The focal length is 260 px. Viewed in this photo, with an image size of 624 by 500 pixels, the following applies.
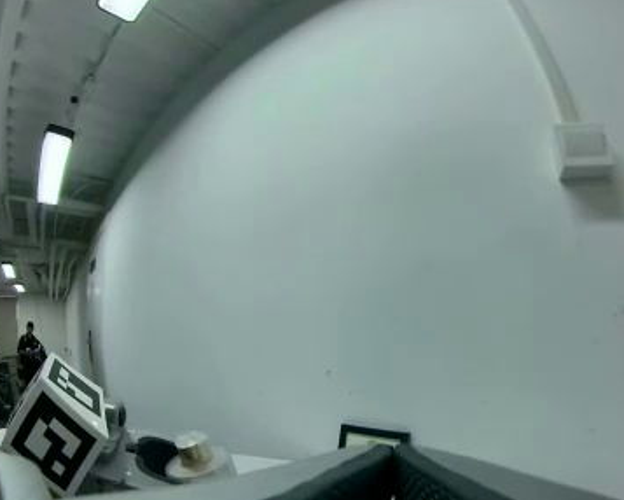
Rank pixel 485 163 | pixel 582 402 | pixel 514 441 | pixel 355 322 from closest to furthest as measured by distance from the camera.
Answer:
pixel 582 402 → pixel 514 441 → pixel 485 163 → pixel 355 322

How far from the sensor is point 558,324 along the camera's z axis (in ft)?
0.886

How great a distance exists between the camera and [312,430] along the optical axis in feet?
1.712

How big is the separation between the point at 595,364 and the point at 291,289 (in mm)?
628

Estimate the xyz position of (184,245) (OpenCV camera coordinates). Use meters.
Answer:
(-0.504, -0.030, 1.073)

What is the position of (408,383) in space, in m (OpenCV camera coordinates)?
(0.164, 0.238, 0.407)

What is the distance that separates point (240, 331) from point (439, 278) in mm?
564

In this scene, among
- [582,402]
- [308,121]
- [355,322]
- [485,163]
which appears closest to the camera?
[582,402]

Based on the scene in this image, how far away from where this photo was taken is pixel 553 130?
0.310 m

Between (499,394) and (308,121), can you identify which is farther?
(308,121)

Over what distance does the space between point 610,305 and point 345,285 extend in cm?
48.4

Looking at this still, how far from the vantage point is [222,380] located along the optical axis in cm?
77.0

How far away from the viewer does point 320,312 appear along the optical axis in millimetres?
569

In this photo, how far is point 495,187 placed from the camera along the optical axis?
386mm

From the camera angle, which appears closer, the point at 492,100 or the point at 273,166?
the point at 492,100

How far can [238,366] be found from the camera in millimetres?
726

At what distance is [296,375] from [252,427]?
0.252 m

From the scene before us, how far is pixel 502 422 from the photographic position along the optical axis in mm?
283

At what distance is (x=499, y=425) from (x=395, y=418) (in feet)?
0.628

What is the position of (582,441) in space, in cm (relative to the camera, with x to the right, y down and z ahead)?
(39.6, 27.6, 18.7)

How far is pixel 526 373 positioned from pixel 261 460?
612 mm

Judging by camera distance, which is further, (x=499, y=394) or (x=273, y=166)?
(x=273, y=166)

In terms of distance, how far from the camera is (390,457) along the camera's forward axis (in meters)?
0.082
